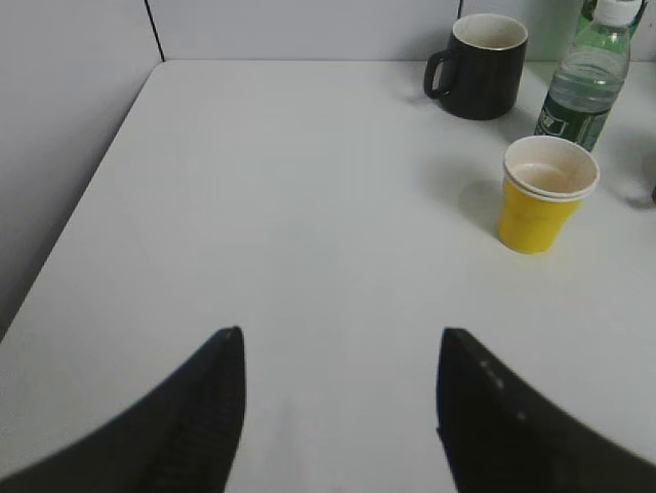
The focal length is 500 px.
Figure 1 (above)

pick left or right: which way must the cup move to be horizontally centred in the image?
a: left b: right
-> a
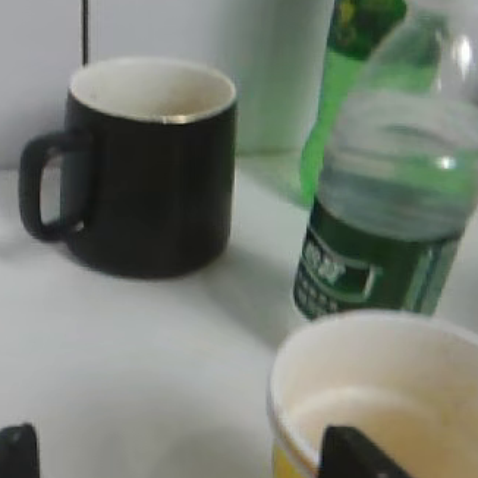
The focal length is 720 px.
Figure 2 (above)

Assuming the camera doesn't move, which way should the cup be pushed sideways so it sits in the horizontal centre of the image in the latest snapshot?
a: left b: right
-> b
